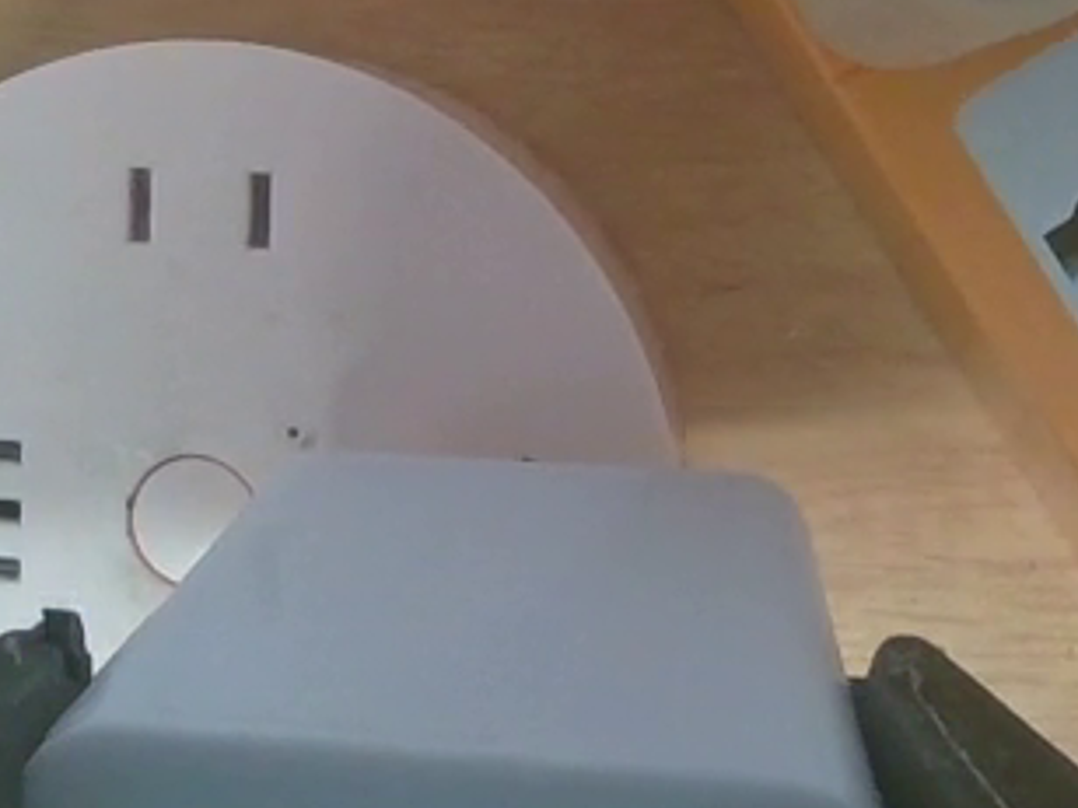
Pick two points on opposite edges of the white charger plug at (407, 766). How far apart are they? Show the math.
Actual size: about 4.7 cm
Edge pixels: (33, 766), (866, 766)
Size in pixels = 866 - 33 = 833 px
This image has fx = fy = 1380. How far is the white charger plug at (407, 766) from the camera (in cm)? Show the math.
Distance from the camera = focal length * actual size / size in pixels = 1380 * 4.7 / 833 = 7.8 cm
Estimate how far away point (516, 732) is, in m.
0.08
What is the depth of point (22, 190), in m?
0.14
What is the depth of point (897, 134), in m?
0.13
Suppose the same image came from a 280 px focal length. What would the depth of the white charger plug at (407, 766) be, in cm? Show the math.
Distance from the camera = focal length * actual size / size in pixels = 280 * 4.7 / 833 = 1.6 cm
